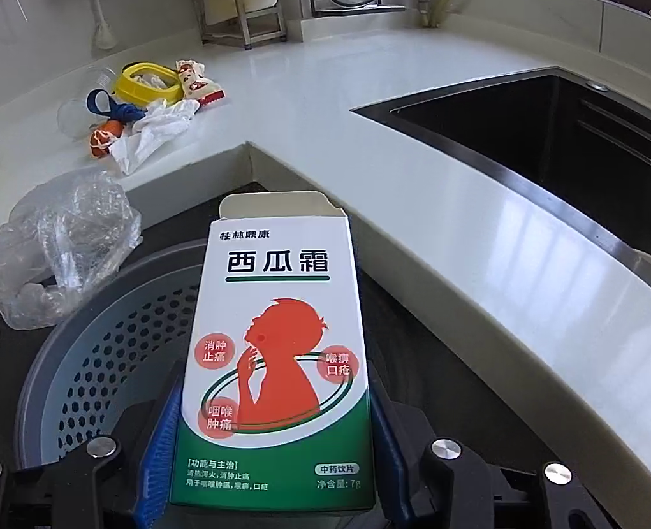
Q: Judging from the image, how far is the surface at (609, 286) from the surface at (523, 315) (millimeters)?
A: 61 millimetres
Q: Does the surface at (523, 315) or the surface at (556, 225) sit farther from the camera?
A: the surface at (556, 225)
Q: Where along the depth axis is the surface at (609, 286), counting from the camera (millimeters)?
A: 159 millimetres
Q: Tell me how far into the scene the surface at (97, 305) sits, measured from the camera. [millimeters]
A: 271 millimetres
Q: Estimate the real-world distance between the surface at (556, 225) and the surface at (461, 18). [millimeters]
A: 666 millimetres
Q: Please tell me whether the surface at (461, 18) or the surface at (90, 373) is farther from the camera.
A: the surface at (461, 18)
Q: What is the distance between the camera and the surface at (271, 100) (millimeters)?
A: 360 millimetres
